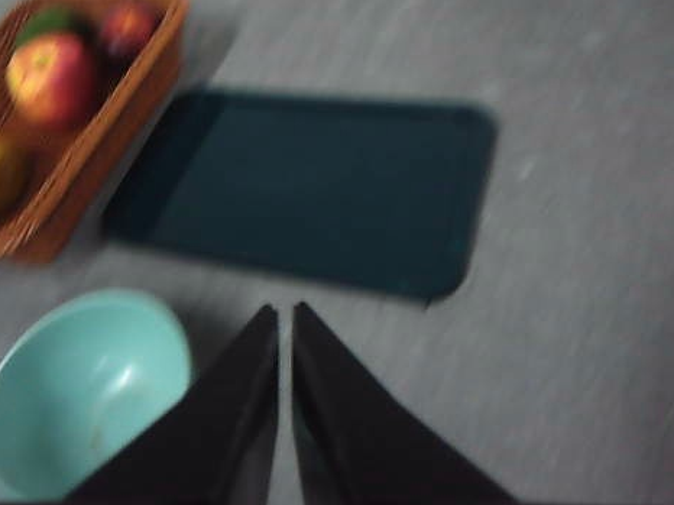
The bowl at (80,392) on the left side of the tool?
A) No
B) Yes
B
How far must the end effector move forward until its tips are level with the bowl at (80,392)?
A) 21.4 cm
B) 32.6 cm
A
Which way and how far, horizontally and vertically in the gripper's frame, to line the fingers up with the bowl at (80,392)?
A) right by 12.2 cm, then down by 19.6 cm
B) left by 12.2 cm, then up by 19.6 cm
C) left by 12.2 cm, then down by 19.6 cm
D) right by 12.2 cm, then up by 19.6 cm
C
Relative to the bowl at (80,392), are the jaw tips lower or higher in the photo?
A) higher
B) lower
A
